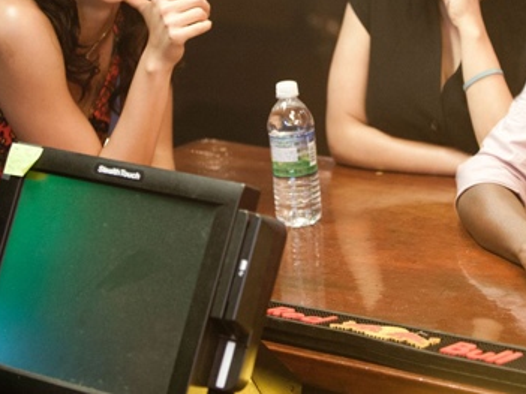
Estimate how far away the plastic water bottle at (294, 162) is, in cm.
249.4
